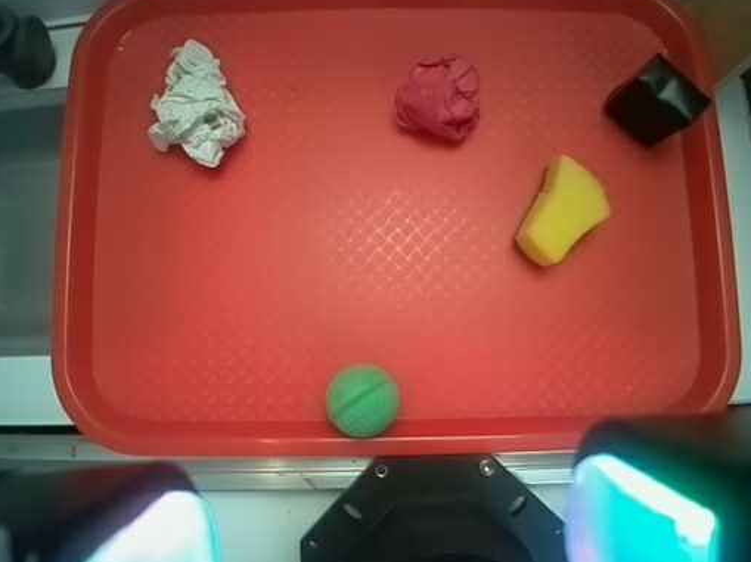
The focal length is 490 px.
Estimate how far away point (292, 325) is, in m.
0.29
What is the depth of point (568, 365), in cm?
29.1
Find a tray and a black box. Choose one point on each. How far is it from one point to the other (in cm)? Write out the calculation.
Tray: at (89, 255), depth ≈ 28.9 cm
Black box: at (655, 102), depth ≈ 26.5 cm
Difference in the image plane ≈ 34.4 cm
Depth difference = 28.9 - 26.5 = 2.4 cm
Distance = √(difference in the image plane² + depth difference²) = √(34.4² + 2.4²) = 34.5 cm
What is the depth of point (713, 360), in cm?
28.6
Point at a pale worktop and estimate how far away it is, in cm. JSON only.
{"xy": [272, 496], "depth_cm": 28.2}
